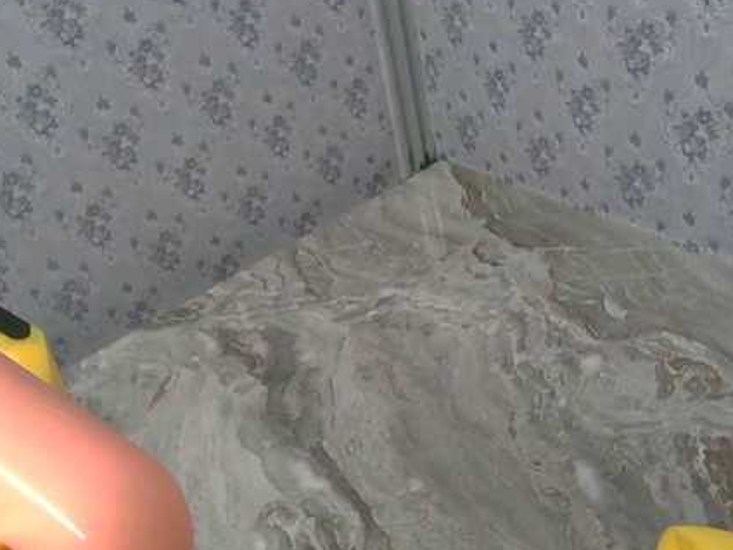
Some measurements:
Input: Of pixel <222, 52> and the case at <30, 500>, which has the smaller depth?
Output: the case at <30, 500>
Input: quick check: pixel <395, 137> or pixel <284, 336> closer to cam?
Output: pixel <284, 336>
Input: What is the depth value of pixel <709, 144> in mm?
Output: 579 millimetres
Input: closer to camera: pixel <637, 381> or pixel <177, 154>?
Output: pixel <637, 381>
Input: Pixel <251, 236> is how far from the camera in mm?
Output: 815 millimetres
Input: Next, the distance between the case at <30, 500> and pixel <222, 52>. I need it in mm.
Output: 691 millimetres
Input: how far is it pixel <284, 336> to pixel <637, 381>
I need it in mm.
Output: 306 millimetres
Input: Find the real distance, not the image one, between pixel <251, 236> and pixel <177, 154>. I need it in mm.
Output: 139 millimetres
